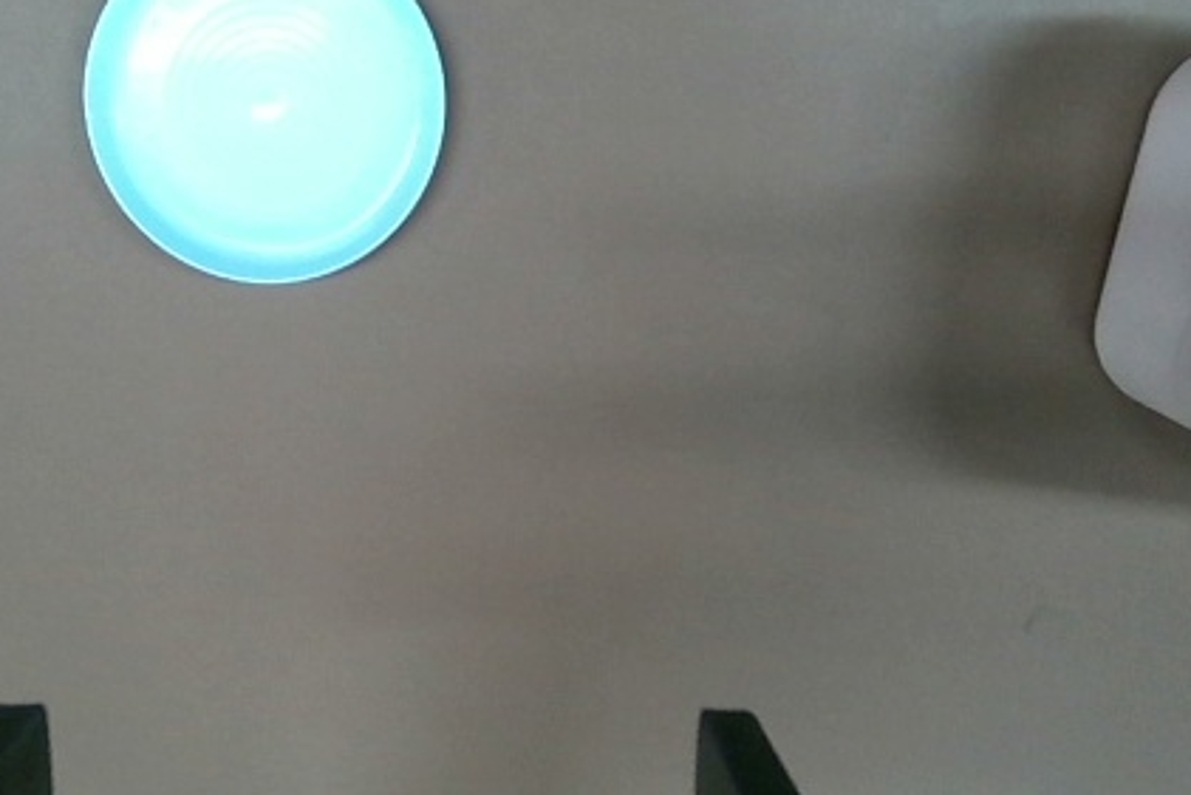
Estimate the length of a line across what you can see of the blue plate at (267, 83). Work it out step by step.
Actual size ≈ 18.8 cm
Edges: (83, 99), (442, 99)
Size in pixels = 442 - 83 = 359 px
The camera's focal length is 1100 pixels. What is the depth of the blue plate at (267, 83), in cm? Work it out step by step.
Depth = focal length * actual size / size in pixels = 1100 * 18.8 / 359 = 57.6 cm
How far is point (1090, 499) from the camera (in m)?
0.624
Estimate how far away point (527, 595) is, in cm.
64.1
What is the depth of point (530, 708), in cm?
65.7
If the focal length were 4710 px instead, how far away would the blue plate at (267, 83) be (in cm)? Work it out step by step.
Depth = focal length * actual size / size in pixels = 4710 * 18.8 / 359 = 246.7 cm
